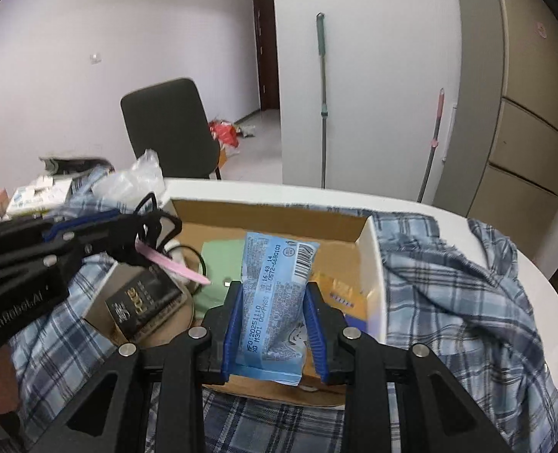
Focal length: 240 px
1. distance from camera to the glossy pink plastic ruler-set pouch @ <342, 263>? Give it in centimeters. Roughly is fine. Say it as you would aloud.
no glossy pink plastic ruler-set pouch in view
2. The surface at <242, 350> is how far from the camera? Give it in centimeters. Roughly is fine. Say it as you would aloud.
ten centimetres
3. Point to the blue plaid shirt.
<444, 278>
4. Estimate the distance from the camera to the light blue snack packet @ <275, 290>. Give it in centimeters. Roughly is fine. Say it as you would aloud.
ten centimetres
